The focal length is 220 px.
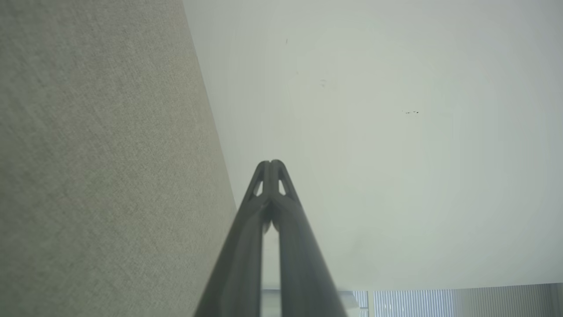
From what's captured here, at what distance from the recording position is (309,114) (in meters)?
0.623

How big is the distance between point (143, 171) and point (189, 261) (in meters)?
0.148

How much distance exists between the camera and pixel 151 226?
20.9 centimetres

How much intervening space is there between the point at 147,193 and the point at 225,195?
0.820 feet

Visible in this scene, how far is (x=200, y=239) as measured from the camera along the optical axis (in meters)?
0.315

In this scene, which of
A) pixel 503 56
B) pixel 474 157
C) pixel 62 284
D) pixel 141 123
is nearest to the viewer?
pixel 62 284

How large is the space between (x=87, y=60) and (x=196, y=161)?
0.617 feet

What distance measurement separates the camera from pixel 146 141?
207 mm

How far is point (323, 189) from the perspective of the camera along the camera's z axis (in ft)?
2.602

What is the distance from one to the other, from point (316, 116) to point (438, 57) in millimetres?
337

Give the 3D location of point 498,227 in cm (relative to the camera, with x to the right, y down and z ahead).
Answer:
(87.3, 31.0, 81.7)

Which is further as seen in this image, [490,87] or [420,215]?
[420,215]

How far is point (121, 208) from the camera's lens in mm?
174

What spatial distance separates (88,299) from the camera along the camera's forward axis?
0.142 meters

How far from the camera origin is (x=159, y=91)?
234 mm

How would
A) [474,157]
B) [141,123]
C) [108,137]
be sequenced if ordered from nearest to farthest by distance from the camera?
[108,137], [141,123], [474,157]

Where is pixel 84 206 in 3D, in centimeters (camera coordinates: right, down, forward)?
(-13.4, 3.9, 14.2)

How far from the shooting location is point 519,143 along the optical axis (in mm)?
654

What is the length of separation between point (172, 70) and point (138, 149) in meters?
0.122

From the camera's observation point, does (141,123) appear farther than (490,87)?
No

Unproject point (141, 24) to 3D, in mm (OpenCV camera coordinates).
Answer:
(-138, -125, 210)

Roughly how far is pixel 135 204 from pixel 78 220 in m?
0.052

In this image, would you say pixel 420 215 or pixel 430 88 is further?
pixel 420 215
